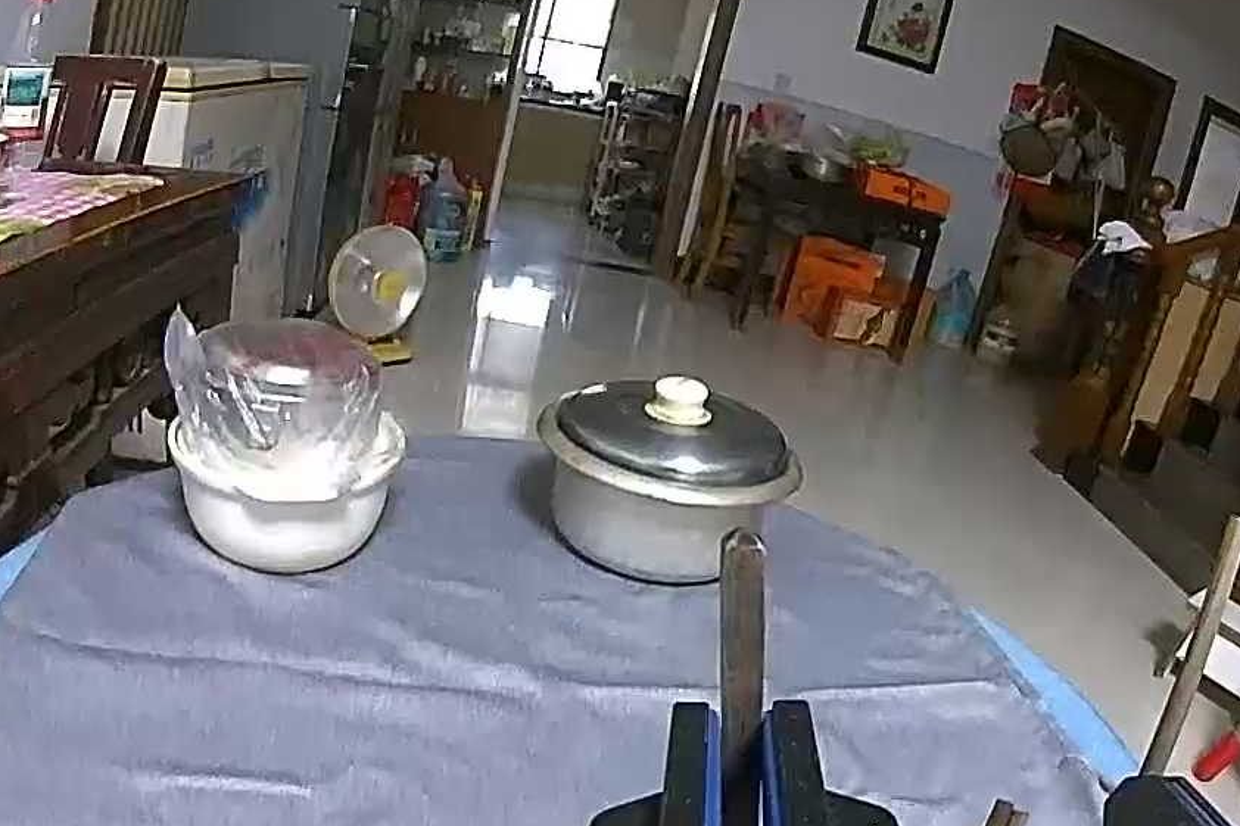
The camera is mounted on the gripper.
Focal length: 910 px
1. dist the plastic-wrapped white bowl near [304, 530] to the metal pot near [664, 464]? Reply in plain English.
I'd say 0.270m.
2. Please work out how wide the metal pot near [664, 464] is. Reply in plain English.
0.198m, roughly.
